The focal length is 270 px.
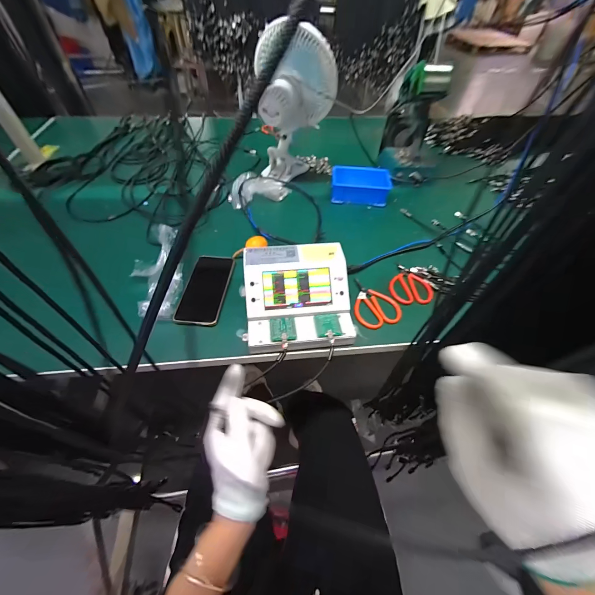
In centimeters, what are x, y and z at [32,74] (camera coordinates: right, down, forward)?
(-94.0, -79.1, 96.0)

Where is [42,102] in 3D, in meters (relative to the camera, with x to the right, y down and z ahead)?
(-0.936, -0.715, 0.990)

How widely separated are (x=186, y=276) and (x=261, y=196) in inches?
11.73

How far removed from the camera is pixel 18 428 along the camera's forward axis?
403 millimetres

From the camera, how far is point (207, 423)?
12.47 inches

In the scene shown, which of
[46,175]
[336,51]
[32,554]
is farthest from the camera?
[336,51]

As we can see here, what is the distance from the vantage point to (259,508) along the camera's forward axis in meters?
0.299

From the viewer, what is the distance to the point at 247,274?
0.437 metres

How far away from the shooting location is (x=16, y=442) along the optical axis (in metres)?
0.408

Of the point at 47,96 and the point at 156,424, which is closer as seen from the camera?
the point at 156,424

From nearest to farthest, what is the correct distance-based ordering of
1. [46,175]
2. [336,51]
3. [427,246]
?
[427,246], [46,175], [336,51]

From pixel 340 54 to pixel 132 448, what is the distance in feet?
6.003

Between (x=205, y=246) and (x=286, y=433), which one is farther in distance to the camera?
(x=286, y=433)

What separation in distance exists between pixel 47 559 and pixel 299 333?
142.3 centimetres

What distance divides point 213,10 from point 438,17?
0.991m

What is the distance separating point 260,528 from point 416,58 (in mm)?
1926

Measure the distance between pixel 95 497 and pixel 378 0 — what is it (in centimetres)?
195.7

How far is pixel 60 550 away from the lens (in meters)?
1.024

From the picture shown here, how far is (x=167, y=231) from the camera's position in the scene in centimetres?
54.3

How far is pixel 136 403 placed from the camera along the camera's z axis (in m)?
0.641

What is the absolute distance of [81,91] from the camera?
102.6 cm

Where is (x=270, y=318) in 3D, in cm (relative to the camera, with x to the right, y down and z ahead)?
(-4.5, 3.4, 44.1)

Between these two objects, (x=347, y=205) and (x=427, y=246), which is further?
(x=347, y=205)
